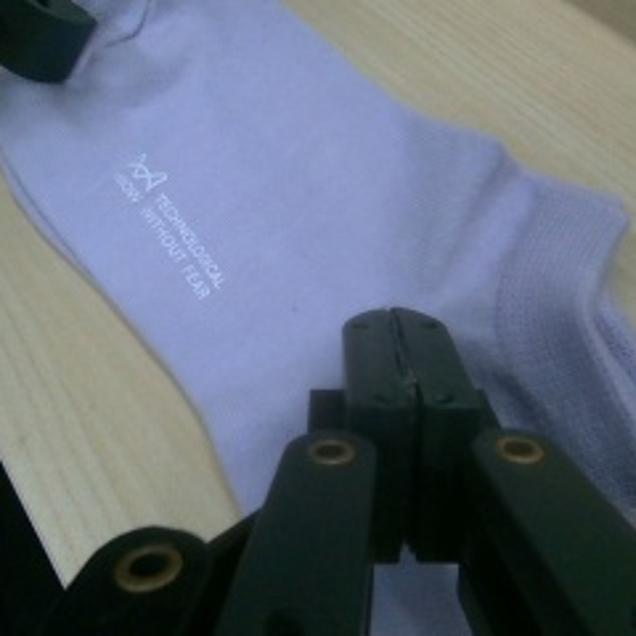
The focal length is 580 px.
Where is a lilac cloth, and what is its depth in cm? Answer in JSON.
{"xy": [263, 205], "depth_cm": 11.9}
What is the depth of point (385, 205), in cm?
11.3
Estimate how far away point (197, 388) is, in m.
0.119
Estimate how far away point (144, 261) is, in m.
0.123
